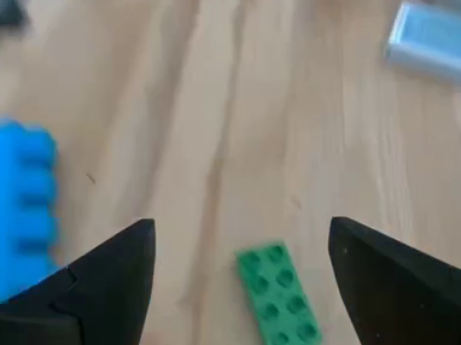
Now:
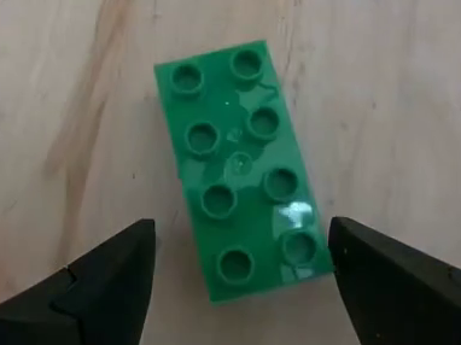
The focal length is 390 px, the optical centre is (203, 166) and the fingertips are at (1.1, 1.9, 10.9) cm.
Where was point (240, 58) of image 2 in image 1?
[273, 248]
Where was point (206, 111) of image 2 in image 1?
[261, 272]
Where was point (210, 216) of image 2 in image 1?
[268, 317]
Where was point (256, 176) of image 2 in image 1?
[285, 300]
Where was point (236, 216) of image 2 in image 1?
[279, 318]
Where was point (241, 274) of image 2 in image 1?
[284, 343]
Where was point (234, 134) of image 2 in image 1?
[274, 282]
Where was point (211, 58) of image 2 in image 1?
[261, 248]
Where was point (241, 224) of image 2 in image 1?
[281, 321]
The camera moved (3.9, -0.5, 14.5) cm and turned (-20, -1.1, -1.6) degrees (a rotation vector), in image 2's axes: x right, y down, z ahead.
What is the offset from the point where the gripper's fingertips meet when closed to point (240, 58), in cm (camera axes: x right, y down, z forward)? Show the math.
Same point in image 1: (273, 248)
Lens distortion: small
Without the rotation = (273, 248) rotated by (20, 1.1, 1.6) degrees = (280, 112)
Parallax in y = 112 - 58 = 54 px
Pixels from centre = 112 - 166 = -54 px
Depth = (focal length · move down - pixels from centre · move ahead) / parallax = (390 · (-0.5) - (-54) · 14.5) / 54 = (-195 - (-783)) / 54 = 588 / 54 = 10.9 cm
Right of the camera = (x - centre x) · depth / focal length = (240 - 203) · 10.9 / 390 = 1.0 cm
Down from the camera = (y - centre y) · depth / focal length = (58 - 166) · 10.9 / 390 = -3.0 cm
Offset = (right, down, depth) - fingertips = (1.0, -3.0, 10.9) - (1.1, 1.9, 10.9) = (-0.1, -4.9, 0.0) cm
Between the fingers? no
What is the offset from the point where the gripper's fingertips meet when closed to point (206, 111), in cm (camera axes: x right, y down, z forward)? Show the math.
Same point in image 1: (261, 272)
Lens distortion: small
Without the rotation = (261, 272) rotated by (20, 1.1, 1.6) degrees = (266, 135)
Parallax in x = 266 - 206 = 60 px
Pixels from centre = 266 - 203 = 63 px
Depth = (focal length · move right - pixels from centre · move ahead) / parallax = (390 · 3.9 - 63 · 14.5) / 60 = (1521 - 913.5) / 60 = 607.5 / 60 = 10.1 cm
Right of the camera = (x - centre x) · depth / focal length = (206 - 203) · 10.1 / 390 = 0.1 cm
Down from the camera = (y - centre y) · depth / focal length = (111 - 166) · 10.1 / 390 = -1.4 cm
Offset = (right, down, depth) - fingertips = (0.1, -1.4, 10.1) - (1.1, 1.9, 10.9) = (-1.0, -3.3, -0.8) cm
Between the fingers? no
